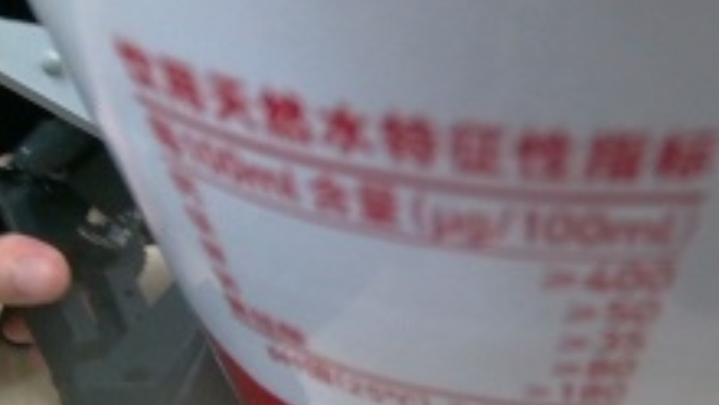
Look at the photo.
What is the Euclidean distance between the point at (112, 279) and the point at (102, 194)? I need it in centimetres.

3.0

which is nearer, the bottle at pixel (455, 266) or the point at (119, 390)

bottle at pixel (455, 266)

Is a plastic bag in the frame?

no

